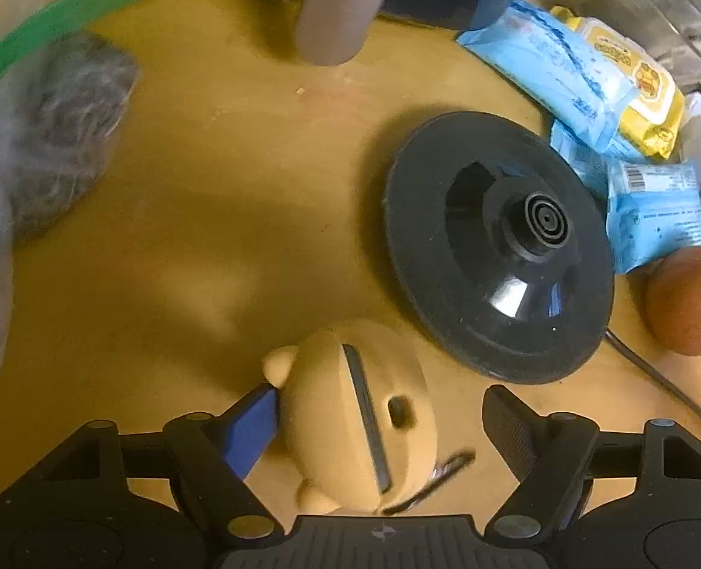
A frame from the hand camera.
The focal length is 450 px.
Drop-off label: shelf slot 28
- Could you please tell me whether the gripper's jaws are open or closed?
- They are open.
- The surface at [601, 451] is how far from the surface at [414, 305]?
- Around 11.4cm
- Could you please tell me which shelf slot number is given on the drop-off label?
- The drop-off label gives shelf slot 28.
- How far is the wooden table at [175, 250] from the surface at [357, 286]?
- Around 8.1cm
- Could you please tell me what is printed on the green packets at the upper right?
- The packets at the upper right are mainly blue, with a yellow one among them, rather than green.
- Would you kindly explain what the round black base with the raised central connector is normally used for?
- It looks like an electric kettle base, which normally supplies power to a kettle placed on it.
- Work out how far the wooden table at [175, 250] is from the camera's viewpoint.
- Around 17.9cm
